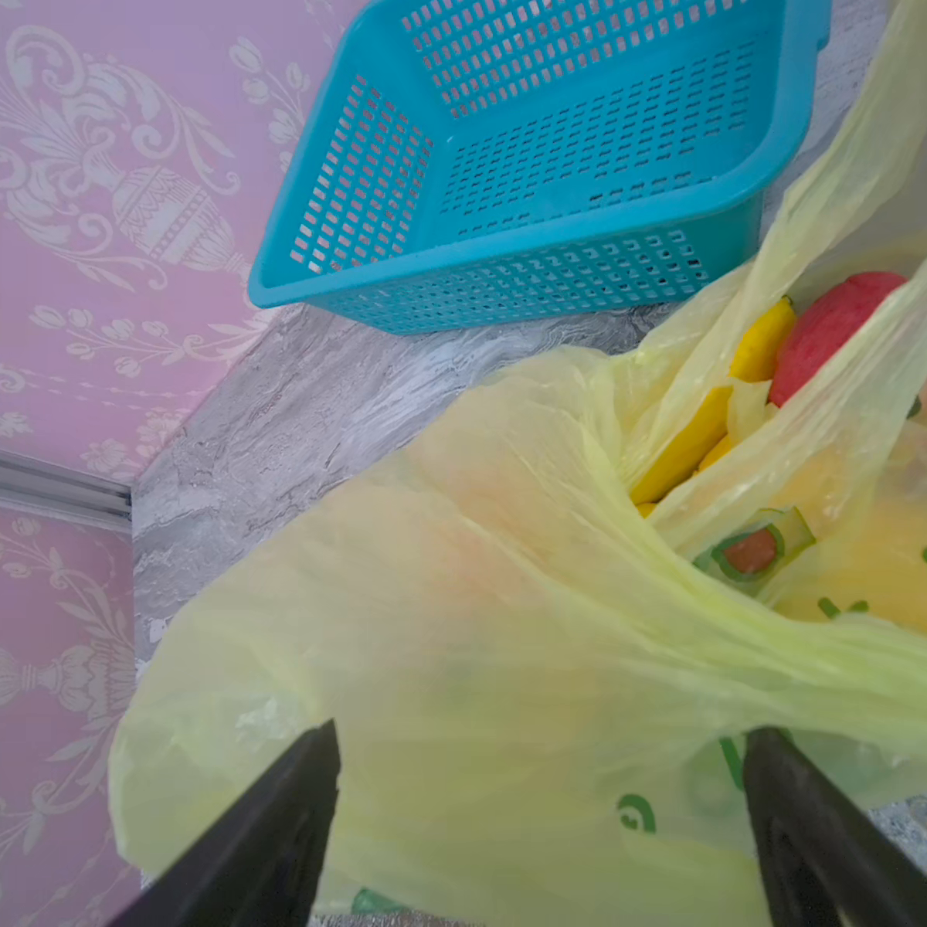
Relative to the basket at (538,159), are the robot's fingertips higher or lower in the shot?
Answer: lower
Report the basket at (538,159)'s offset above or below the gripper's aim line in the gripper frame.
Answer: up by 4 inches
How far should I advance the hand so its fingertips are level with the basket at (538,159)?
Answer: ~16 inches
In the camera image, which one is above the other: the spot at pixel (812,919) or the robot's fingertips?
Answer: the robot's fingertips
